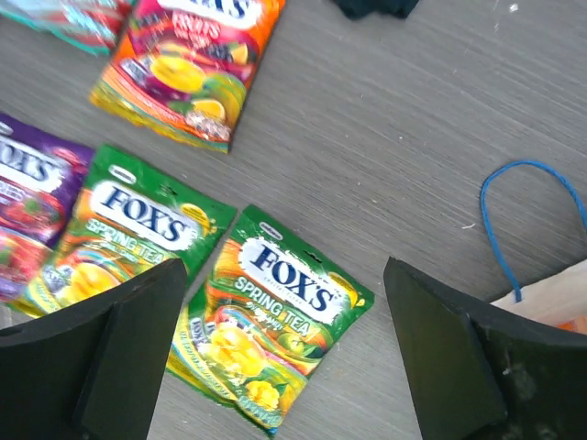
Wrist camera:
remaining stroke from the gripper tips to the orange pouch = 9.1 inches.
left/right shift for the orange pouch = Left by 3.5 inches.
